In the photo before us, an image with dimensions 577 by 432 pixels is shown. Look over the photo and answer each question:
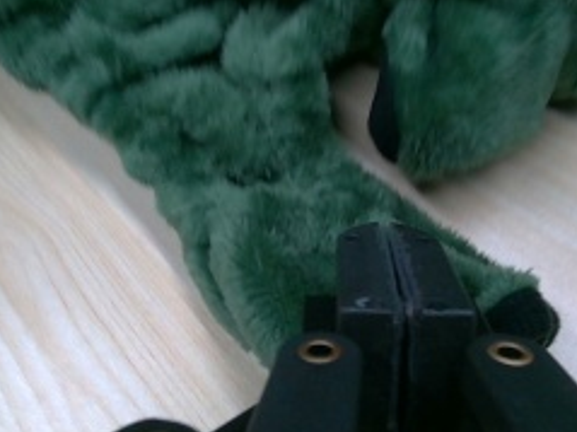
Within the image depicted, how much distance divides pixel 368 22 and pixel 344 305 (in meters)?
0.111

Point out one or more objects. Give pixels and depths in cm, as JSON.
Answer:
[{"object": "cloth", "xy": [242, 92], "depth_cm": 14.8}]

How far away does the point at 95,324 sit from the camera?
0.152 metres

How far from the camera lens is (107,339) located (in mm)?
149

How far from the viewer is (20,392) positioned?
5.75 inches

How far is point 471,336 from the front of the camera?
2.78 inches

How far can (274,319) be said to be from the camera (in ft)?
0.326

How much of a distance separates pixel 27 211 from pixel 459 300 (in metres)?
0.152

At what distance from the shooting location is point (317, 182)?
5.13 inches

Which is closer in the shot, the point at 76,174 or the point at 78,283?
the point at 78,283

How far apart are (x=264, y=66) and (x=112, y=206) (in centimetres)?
6.8

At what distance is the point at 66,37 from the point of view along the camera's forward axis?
0.168 metres

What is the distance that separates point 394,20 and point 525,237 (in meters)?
0.071

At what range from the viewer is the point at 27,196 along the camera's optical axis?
0.181 m

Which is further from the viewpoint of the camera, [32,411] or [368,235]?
[32,411]

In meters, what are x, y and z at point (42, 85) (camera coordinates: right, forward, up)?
(-0.078, 0.175, 0.042)

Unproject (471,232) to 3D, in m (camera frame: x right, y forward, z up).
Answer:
(0.053, 0.147, -0.005)

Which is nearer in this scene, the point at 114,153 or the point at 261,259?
the point at 261,259
